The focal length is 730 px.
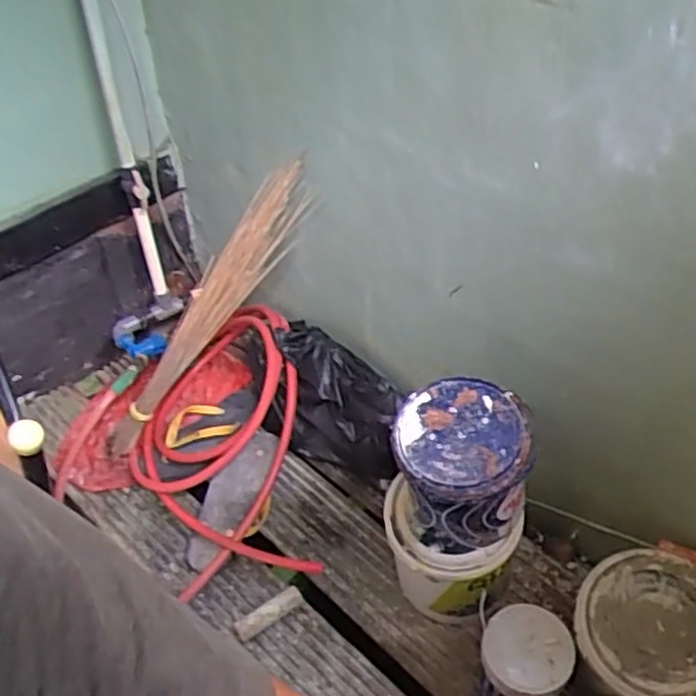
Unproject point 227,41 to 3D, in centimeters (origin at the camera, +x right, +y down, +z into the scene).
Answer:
(-17.4, -44.2, 104.8)

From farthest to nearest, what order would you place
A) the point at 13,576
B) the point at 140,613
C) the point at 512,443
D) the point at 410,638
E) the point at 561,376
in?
the point at 410,638
the point at 561,376
the point at 512,443
the point at 140,613
the point at 13,576

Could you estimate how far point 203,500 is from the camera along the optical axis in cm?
116.3

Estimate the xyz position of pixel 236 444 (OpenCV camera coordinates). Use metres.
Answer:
(-0.184, 0.159, 1.194)

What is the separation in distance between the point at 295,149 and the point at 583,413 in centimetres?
56.0

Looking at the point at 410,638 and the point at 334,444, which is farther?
the point at 334,444

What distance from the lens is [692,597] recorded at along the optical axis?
85.8 cm

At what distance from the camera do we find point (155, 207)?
4.156 feet

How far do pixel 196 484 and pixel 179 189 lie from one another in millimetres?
517

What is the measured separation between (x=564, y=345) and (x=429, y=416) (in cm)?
19.4

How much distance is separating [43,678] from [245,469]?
0.95 metres

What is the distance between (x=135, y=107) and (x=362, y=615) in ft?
2.81

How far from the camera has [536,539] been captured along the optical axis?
3.623 ft

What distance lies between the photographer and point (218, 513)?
1.13 m

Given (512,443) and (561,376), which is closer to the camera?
(512,443)

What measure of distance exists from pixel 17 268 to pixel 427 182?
67.9 centimetres

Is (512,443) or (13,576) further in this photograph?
(512,443)

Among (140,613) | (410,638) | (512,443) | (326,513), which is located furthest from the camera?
(326,513)

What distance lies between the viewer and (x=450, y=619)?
105.2cm

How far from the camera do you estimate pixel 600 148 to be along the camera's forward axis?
0.70 metres

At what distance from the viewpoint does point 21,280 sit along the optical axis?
1170 millimetres

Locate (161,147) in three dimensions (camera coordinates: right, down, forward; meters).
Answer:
(-0.308, -0.331, 1.203)

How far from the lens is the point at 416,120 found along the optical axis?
0.85m
